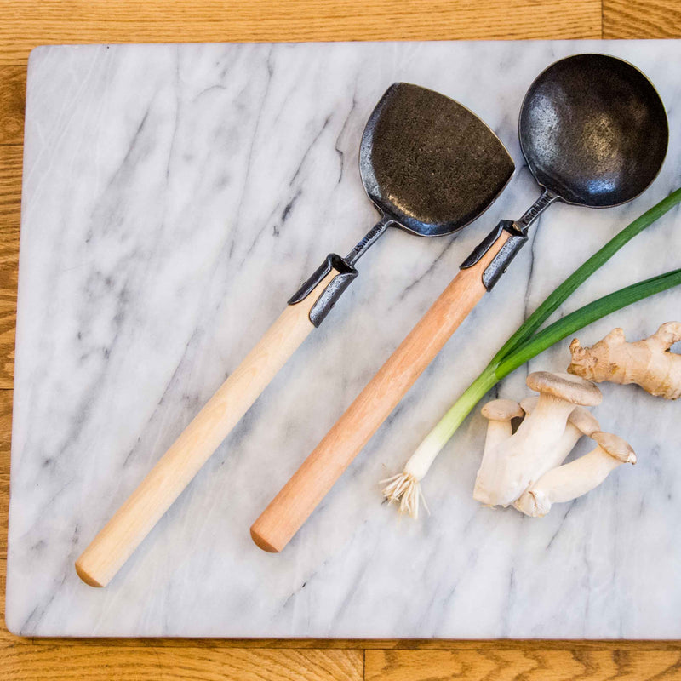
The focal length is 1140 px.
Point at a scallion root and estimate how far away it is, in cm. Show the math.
Location: (405, 494)
Edges: (389, 477), (428, 514)
Size in the image = sqrt((428 - 389)^2 + (514 - 477)^2) = 54 px
True size ≈ 3.7 cm
Distance from the camera = focal length * true size / size in the image = 1140 * 3.7 / 54 = 78.1 cm
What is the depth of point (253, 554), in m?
0.792
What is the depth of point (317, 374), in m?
0.812
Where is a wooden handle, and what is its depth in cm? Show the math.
Location: (370, 408)
Edges: (260, 546), (506, 231)
Size in the image = sqrt((506 - 260)^2 + (546 - 231)^2) = 400 px
True size ≈ 26.9 cm
Distance from the camera = focal length * true size / size in the image = 1140 * 26.9 / 400 = 76.7 cm
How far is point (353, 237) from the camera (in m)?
0.834
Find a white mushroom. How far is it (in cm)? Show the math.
Location: (533, 437)
Edges: (485, 502), (575, 376)
Size in the image = sqrt((575 - 485)^2 + (502 - 376)^2) = 155 px
True size ≈ 10.4 cm
Distance from the camera = focal length * true size / size in the image = 1140 * 10.4 / 155 = 76.5 cm
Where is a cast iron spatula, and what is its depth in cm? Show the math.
Location: (413, 198)
Edges: (86, 580), (471, 113)
Size in the image = sqrt((471 - 86)^2 + (580 - 113)^2) = 605 px
True size ≈ 43.2 cm
Distance from the camera = focal length * true size / size in the image = 1140 * 43.2 / 605 = 81.4 cm
